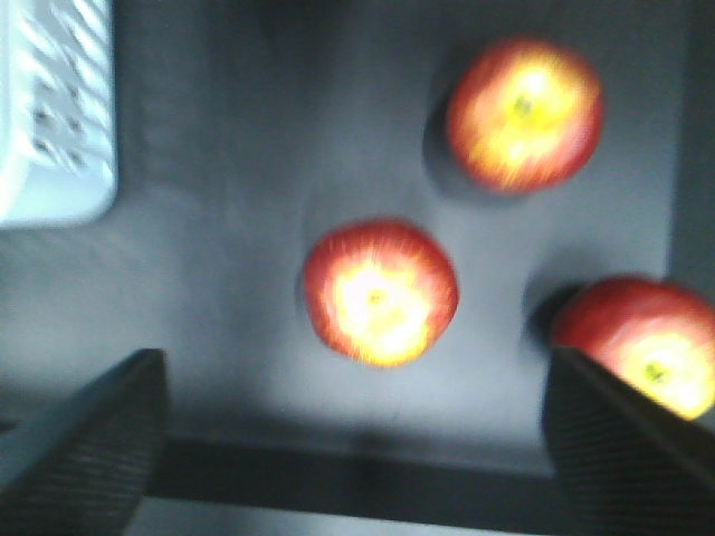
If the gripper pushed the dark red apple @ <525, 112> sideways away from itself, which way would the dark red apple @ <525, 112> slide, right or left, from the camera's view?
Right.
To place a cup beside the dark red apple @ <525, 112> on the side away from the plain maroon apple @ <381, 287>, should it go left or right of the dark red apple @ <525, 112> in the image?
Right.
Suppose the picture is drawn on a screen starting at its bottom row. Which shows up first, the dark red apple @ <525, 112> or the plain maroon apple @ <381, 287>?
The plain maroon apple.
